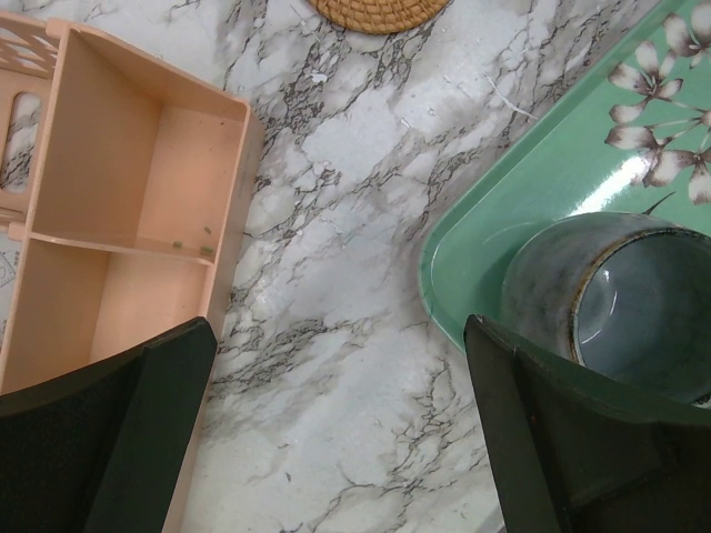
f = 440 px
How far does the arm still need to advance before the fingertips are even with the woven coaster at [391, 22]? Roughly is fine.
~7 inches.
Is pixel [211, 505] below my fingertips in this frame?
Yes.
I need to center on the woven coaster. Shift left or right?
Right.
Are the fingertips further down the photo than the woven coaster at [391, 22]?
Yes.
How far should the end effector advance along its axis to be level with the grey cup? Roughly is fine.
~3 inches.
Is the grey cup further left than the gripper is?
No.
